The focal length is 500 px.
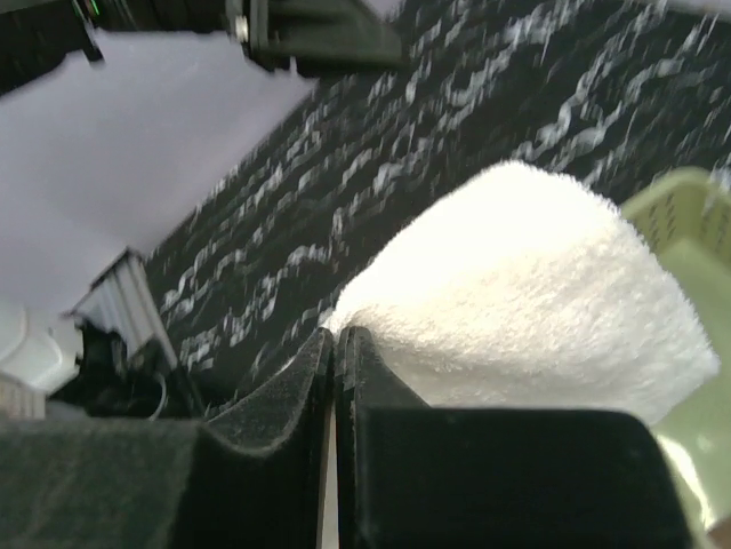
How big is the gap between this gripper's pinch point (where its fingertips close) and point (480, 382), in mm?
45

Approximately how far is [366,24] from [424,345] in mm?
221

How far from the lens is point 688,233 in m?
0.41

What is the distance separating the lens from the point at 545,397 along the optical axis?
153 millimetres

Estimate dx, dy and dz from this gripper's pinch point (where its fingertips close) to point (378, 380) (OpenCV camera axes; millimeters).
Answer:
(11, 2, -51)

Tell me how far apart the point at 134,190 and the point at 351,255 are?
15.80 inches

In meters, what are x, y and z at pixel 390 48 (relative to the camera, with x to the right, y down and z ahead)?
(0.014, -0.131, 0.288)

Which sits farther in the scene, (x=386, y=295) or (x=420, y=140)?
(x=420, y=140)

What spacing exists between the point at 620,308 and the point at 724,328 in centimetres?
30.8

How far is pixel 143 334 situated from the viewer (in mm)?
715

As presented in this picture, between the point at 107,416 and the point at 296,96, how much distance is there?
544mm

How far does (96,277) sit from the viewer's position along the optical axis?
0.82 meters

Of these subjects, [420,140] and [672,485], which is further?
[420,140]

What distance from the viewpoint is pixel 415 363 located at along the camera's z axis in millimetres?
146

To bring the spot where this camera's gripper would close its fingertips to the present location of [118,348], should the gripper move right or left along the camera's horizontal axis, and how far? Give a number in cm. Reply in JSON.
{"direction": "left", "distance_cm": 27.1}

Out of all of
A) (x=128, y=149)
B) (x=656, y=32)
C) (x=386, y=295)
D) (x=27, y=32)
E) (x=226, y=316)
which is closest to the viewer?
(x=386, y=295)

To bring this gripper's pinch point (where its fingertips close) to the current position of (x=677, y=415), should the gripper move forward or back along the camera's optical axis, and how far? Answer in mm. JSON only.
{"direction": "forward", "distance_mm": 217}

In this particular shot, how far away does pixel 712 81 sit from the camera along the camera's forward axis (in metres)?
0.48

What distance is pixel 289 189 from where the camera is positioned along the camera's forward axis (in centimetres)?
70.5

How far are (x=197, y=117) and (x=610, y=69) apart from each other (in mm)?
566

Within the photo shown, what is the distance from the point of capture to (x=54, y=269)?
78.1cm

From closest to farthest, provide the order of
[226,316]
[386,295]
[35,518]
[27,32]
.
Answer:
[35,518]
[386,295]
[27,32]
[226,316]

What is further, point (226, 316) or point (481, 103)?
point (226, 316)

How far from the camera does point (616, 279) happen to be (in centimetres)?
14.6

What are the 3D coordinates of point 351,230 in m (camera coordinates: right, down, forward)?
(-0.017, -0.054, 0.613)

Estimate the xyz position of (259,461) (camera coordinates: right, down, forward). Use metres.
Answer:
(-0.010, 0.017, 0.045)

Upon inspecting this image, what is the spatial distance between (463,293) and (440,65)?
23.97 inches
